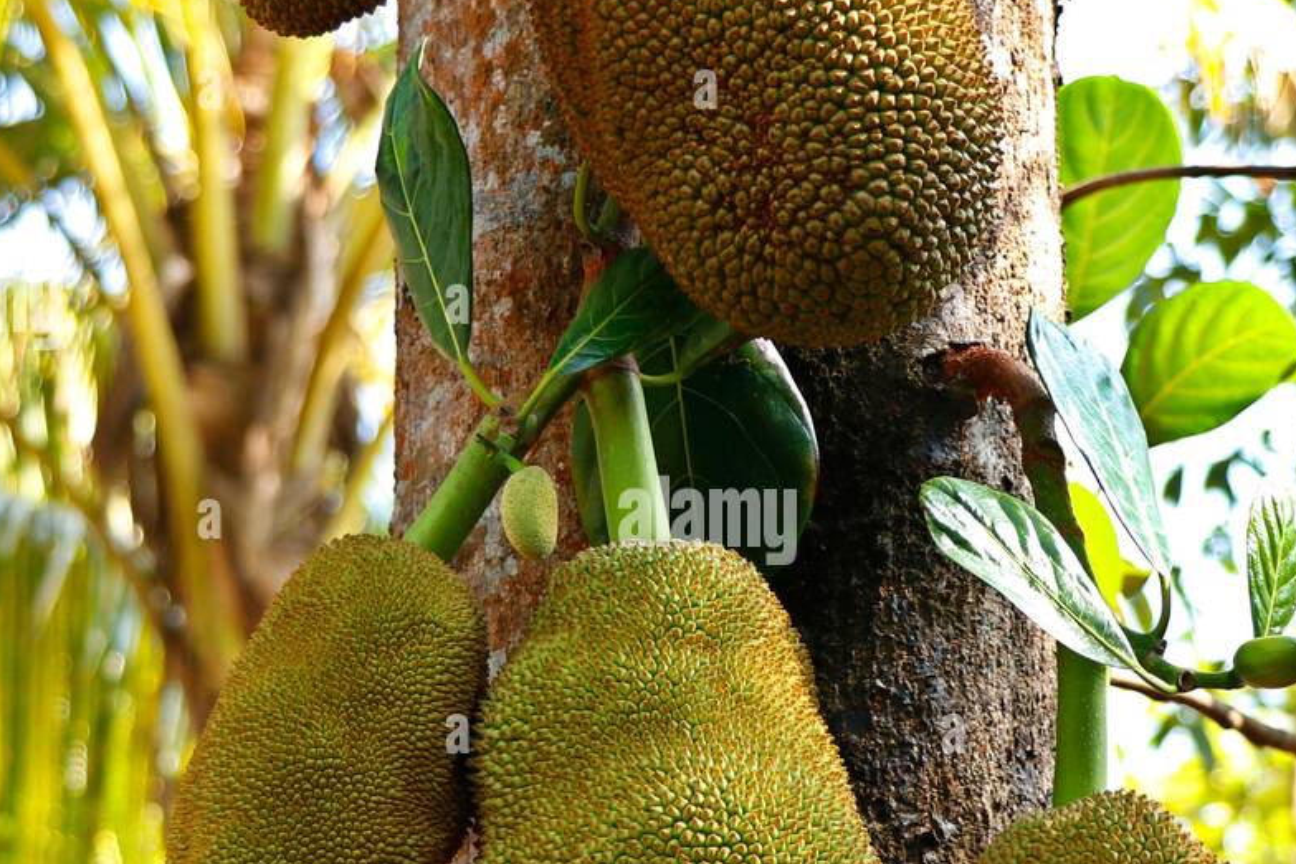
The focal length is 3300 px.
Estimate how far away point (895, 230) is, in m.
1.548
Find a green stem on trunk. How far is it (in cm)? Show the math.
Position in the image: (1060, 511)
Edge pixels: (999, 351), (1096, 792)
Size in pixels = √((1096 - 999)² + (792 - 351)²) = 452 px
Actual size ≈ 24.6 cm
Distance from the camera = focal length · actual size / size in pixels = 3300 · 24.6 / 452 = 179.6 cm
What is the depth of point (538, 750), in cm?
160.0
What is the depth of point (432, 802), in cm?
161.8
